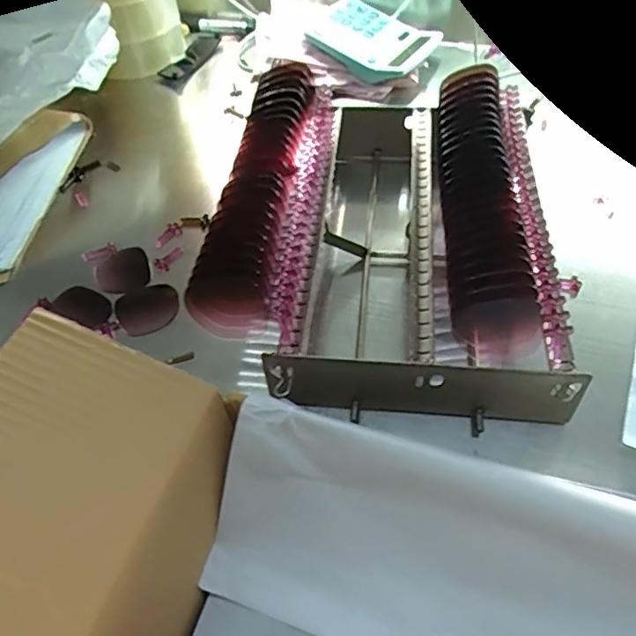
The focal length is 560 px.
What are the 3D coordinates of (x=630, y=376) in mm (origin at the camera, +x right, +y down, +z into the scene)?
(231, 43, 412)

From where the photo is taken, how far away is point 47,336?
356mm

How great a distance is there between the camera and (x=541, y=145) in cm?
61.3

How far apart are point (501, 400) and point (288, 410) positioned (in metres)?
0.146

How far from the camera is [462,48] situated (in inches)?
30.11

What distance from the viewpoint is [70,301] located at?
49.0 centimetres

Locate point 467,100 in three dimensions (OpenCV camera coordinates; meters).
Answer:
(0.131, -0.191, 0.491)

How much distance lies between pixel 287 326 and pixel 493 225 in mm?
156

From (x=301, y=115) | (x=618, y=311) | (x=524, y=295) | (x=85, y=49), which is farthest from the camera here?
(x=85, y=49)

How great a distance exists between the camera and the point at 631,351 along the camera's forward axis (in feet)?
1.395

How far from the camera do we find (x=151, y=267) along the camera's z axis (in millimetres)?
507

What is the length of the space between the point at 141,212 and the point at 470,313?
530 millimetres

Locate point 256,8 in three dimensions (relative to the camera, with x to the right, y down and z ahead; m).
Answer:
(-0.089, -0.451, 0.811)

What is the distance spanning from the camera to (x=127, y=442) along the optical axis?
0.346 metres

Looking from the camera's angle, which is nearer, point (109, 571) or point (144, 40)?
point (109, 571)

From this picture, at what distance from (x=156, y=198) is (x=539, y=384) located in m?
0.567

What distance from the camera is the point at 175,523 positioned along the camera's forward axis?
361 millimetres

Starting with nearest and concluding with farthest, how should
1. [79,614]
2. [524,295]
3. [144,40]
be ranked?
[79,614] < [524,295] < [144,40]

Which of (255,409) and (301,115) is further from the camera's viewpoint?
(301,115)

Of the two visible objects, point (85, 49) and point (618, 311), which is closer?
point (618, 311)

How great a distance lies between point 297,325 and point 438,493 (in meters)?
0.143

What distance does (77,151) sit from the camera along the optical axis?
0.675 meters

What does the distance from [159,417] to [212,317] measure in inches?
3.11
